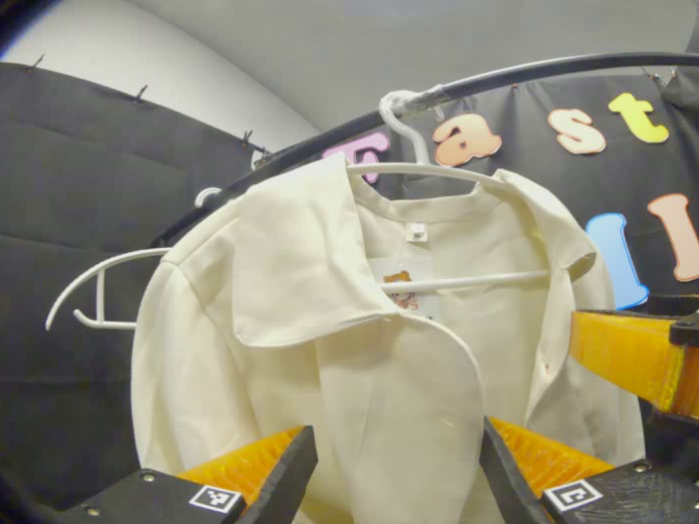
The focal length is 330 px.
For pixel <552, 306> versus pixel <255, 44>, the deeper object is pixel <255, 44>.
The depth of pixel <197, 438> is 0.4 ft.
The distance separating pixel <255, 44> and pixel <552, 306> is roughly 8.0 ft.
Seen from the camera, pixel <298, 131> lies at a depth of 7.8 ft.
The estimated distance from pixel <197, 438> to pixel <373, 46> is 8.1 ft.
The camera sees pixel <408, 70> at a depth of 6.6 ft.
